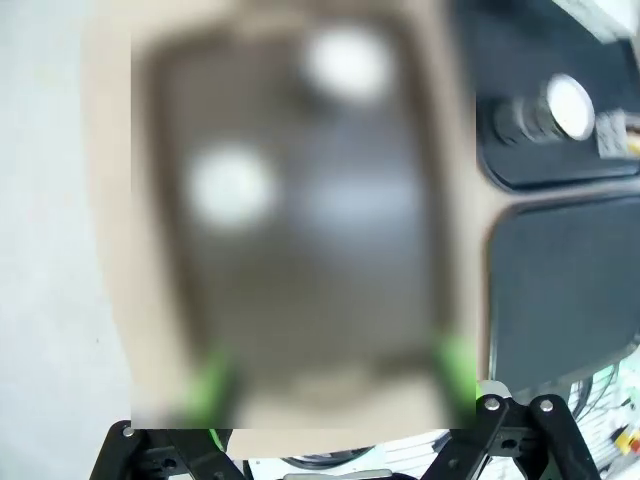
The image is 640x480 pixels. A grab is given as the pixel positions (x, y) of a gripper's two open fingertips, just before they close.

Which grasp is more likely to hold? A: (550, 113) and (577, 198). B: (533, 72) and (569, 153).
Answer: B

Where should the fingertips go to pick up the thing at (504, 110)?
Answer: [[541, 73], [564, 152]]

